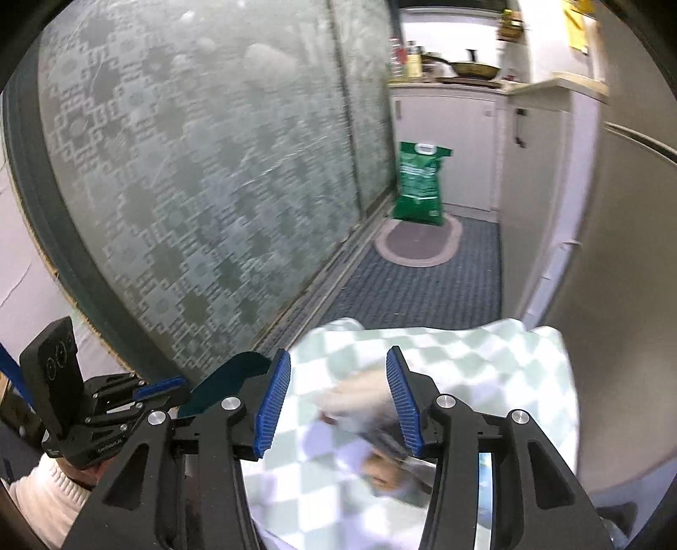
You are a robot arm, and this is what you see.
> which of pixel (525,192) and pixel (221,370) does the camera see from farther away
pixel (525,192)
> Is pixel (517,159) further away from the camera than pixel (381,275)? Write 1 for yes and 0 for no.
0
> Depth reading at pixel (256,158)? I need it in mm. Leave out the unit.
516
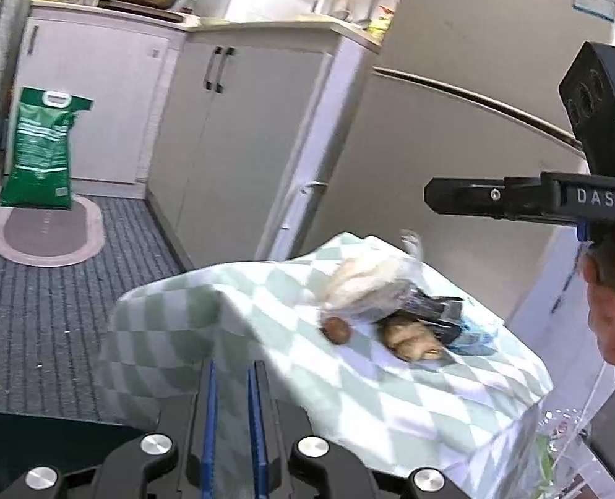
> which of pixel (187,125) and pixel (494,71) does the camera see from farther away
pixel (187,125)
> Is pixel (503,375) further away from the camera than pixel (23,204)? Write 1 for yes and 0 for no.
0
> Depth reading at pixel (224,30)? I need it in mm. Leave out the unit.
957
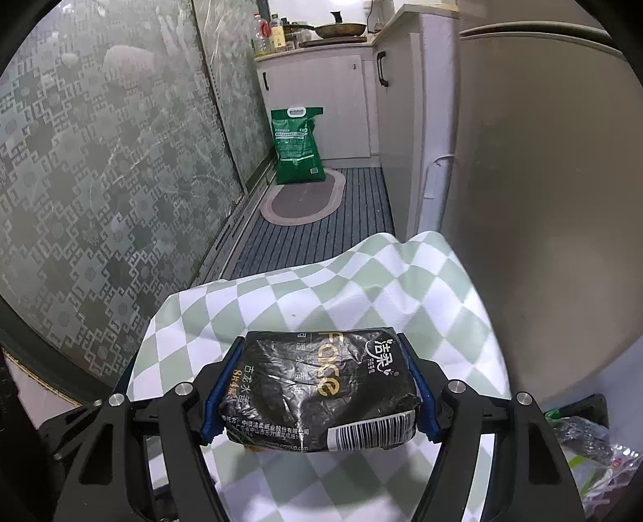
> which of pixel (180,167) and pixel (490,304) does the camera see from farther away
pixel (180,167)
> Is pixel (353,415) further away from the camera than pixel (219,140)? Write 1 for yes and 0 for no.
0
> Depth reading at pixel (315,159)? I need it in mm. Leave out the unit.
1231
